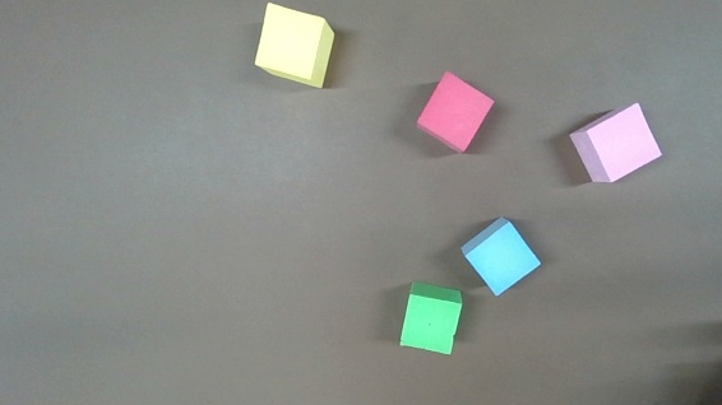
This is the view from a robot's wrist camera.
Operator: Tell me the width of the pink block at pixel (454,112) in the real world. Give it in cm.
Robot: 6.0 cm.
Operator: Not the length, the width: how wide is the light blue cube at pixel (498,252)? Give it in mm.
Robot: 60 mm.
